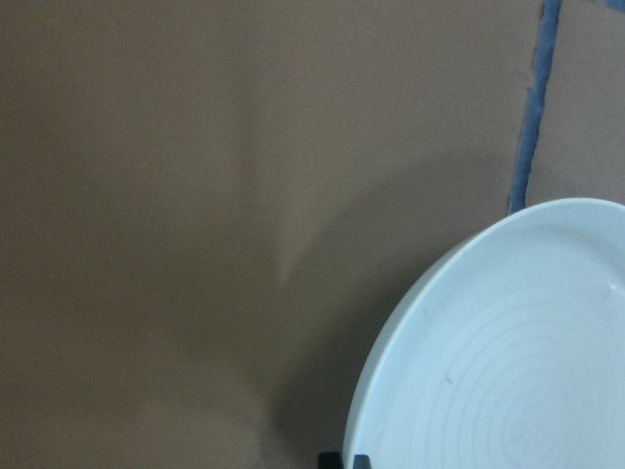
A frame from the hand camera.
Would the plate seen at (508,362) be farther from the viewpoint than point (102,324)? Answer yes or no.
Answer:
Yes
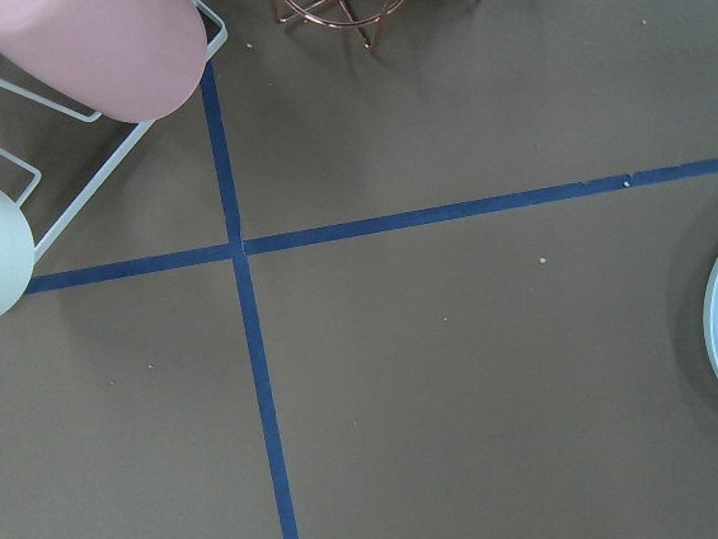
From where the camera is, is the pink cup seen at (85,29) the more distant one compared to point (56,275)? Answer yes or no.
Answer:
No
